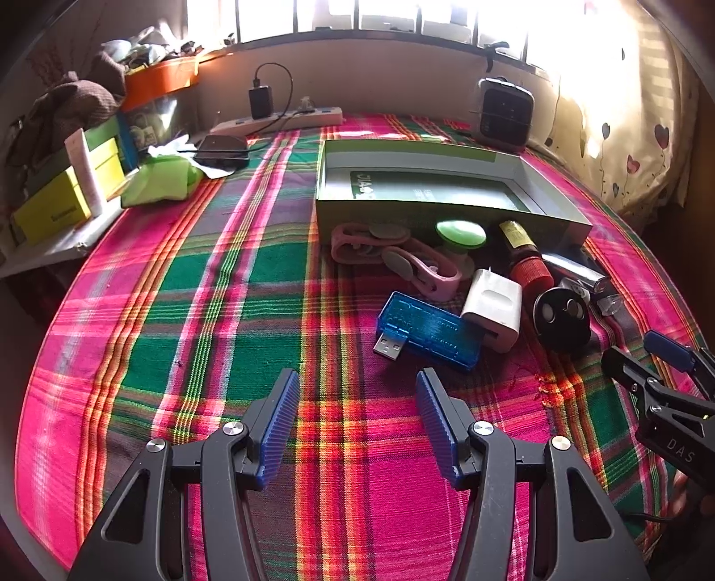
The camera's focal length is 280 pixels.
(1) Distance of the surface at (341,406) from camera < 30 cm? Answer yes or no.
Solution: yes
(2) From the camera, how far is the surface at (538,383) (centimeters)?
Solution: approximately 12.1 cm
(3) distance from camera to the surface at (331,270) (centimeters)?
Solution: approximately 17.3 cm
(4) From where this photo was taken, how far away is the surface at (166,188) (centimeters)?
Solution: approximately 22.9 cm
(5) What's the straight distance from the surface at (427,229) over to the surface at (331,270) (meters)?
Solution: approximately 0.070 m
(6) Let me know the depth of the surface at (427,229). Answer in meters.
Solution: approximately 0.178 m
